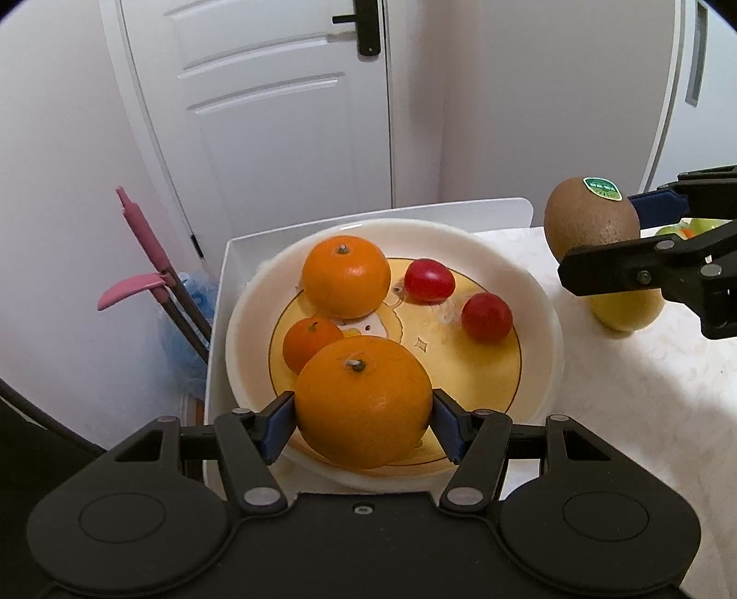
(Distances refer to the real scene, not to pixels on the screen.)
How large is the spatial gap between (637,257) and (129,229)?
1.08 metres

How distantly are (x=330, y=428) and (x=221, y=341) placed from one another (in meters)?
0.10

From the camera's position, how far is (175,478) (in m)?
0.06

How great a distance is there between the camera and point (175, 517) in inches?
1.92

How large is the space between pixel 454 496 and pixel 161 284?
42.3 cm

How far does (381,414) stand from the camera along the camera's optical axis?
121 mm

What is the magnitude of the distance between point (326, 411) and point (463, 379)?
0.11m

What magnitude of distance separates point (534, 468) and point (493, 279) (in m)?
0.14

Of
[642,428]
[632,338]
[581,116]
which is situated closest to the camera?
[642,428]

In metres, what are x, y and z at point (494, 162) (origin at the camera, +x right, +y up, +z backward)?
(0.351, 0.423, -0.813)

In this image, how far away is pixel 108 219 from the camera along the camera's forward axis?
69.2cm

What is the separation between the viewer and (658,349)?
0.21 meters

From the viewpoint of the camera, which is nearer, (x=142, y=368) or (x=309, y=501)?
(x=309, y=501)

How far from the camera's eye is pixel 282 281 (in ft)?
0.78

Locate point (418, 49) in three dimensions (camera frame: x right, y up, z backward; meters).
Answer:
(0.170, 0.839, -0.815)

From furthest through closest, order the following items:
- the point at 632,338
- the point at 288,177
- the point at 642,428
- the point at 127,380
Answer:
the point at 288,177
the point at 127,380
the point at 632,338
the point at 642,428

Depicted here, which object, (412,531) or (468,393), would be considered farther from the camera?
(468,393)

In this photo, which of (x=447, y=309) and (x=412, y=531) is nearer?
(x=412, y=531)

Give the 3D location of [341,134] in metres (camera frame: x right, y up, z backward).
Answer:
(-0.075, 0.604, -1.006)

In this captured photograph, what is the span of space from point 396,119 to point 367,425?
44.42 inches

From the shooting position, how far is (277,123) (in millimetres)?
933

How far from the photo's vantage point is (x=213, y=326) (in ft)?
0.64

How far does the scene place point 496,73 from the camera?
640 millimetres
